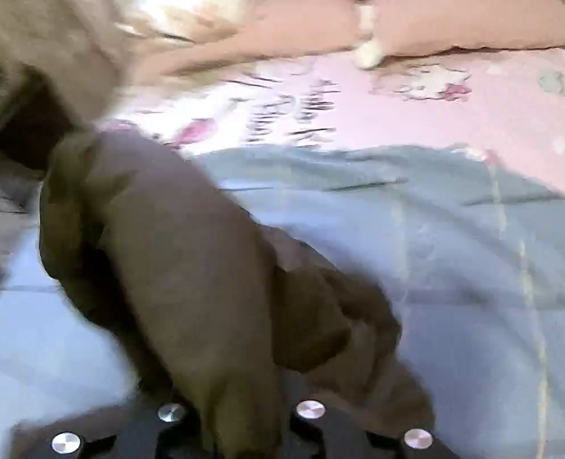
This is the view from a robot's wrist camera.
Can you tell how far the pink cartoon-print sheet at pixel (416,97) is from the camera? 54.6 cm
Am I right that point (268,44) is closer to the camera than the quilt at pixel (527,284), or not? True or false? false
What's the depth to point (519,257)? 33.0 cm
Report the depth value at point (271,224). 45.3 cm
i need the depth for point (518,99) 48.0 cm
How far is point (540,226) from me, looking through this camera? 34.2 cm
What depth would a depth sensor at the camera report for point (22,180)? 123.4 cm
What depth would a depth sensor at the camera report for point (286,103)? 62.4 cm
